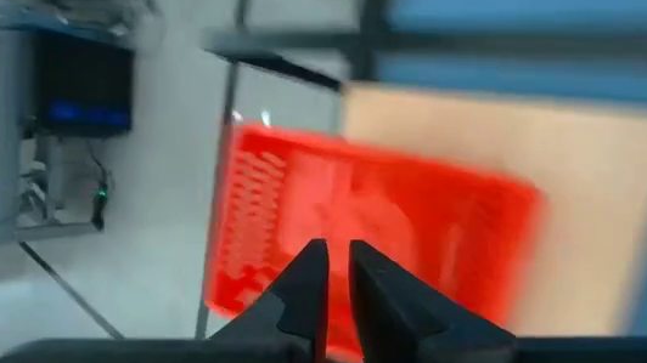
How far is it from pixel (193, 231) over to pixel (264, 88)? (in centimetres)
Around 73.0 cm.
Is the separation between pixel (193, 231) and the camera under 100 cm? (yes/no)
no
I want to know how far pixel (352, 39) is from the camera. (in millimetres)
Estimated at 351 mm.
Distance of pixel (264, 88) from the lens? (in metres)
1.507 m or so.
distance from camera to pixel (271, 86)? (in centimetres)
Somewhere near 148.8 cm.
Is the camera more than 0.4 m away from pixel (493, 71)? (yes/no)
no
